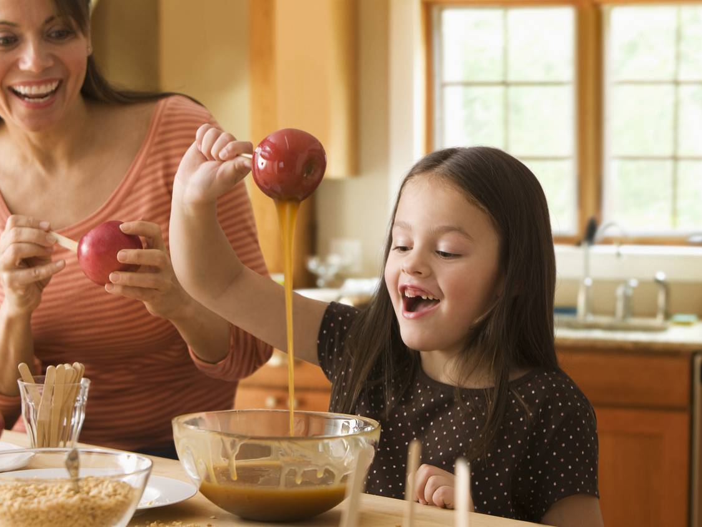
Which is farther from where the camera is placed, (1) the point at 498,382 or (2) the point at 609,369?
(2) the point at 609,369

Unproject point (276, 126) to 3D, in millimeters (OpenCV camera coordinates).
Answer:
(-245, -448, 3324)

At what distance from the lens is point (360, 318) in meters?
1.62

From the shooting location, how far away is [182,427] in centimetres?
104

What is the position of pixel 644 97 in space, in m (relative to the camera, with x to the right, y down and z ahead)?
(1.11, -0.62, 3.84)

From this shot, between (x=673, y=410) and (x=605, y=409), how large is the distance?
7.7 inches

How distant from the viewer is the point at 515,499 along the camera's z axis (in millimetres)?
1392

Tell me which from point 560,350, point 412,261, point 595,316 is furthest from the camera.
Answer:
point 595,316

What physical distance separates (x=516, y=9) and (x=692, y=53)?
0.67 metres

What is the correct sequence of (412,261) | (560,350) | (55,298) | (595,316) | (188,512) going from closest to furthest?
1. (188,512)
2. (412,261)
3. (55,298)
4. (560,350)
5. (595,316)

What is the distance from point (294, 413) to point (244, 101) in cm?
237

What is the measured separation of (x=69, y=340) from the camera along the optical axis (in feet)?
5.62

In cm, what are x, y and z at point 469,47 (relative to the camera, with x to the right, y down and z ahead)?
(47, -85, 400)

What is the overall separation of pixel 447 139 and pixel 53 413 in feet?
9.81

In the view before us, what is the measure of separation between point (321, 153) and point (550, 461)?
514 millimetres

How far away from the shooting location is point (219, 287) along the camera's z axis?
1493 mm

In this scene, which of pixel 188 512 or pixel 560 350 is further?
pixel 560 350

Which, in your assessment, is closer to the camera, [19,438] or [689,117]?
[19,438]

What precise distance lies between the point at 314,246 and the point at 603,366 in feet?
4.61

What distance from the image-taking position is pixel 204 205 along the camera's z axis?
1.39 metres

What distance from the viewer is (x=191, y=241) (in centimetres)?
143

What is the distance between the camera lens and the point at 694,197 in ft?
12.5

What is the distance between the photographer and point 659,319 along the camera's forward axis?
3.53 meters
